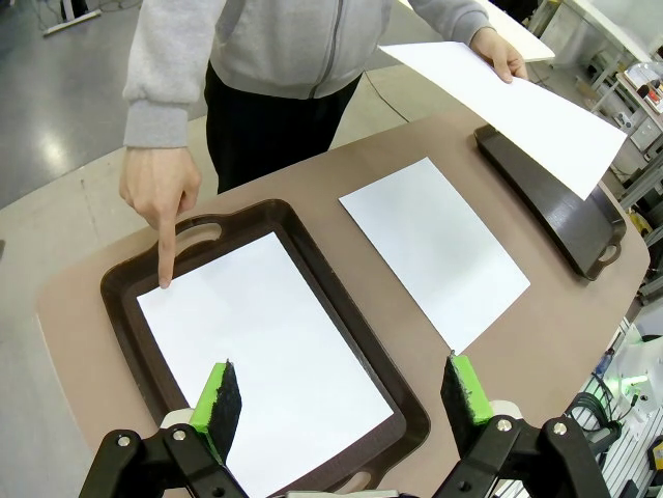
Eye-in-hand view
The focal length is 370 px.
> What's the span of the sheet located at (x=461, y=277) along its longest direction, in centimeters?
approximately 29.4 centimeters
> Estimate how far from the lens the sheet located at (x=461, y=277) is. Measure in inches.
approximately 22.3 inches
